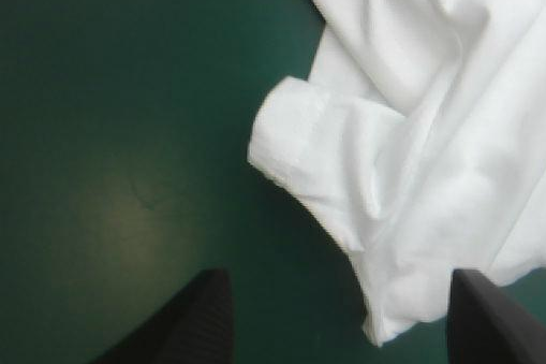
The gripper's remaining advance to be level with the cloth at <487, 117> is 13.8 centimetres.
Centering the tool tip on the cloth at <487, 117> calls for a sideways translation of 6.9 centimetres to the right.
